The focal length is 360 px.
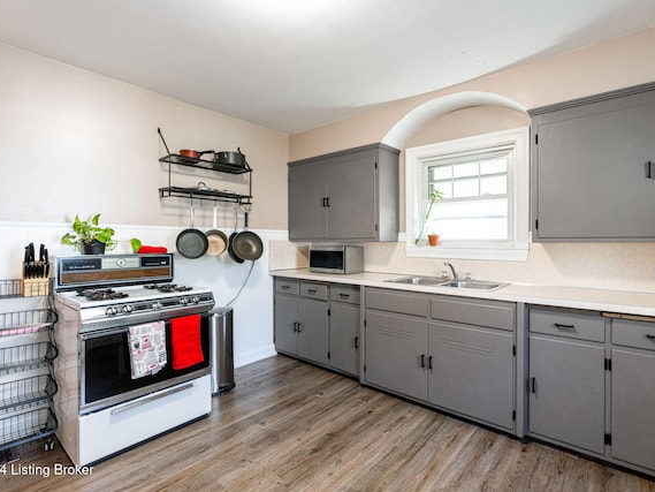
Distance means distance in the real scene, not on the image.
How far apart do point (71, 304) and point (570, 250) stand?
3.31 metres

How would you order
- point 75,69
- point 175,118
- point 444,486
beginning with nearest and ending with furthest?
point 444,486 < point 75,69 < point 175,118

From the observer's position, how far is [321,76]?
9.11ft

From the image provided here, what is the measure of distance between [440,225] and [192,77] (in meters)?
2.50

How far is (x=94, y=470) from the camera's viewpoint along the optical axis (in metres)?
2.02

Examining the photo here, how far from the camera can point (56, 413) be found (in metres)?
2.35

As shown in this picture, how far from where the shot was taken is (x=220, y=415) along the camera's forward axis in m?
2.63

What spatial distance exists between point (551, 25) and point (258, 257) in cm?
293

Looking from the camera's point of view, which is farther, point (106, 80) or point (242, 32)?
point (106, 80)

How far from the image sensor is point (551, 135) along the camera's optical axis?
7.79 feet

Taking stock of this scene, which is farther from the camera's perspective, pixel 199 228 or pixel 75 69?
pixel 199 228

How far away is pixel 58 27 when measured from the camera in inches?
84.9

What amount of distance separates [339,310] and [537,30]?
252cm

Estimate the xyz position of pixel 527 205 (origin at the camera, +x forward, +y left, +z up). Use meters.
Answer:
(2.77, -1.57, 0.32)

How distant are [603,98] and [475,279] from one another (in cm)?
155

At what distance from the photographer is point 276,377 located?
3320mm

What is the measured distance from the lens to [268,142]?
13.2 feet

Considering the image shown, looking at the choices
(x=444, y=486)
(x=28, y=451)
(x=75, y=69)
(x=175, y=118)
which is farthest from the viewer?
(x=175, y=118)

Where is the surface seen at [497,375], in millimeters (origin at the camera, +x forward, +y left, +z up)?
(2338, -1127, -851)

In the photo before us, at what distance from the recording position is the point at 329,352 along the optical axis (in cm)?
341

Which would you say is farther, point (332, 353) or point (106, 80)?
point (332, 353)

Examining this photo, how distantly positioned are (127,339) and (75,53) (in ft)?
6.43

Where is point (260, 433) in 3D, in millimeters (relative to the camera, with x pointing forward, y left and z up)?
(2382, 442, -1249)
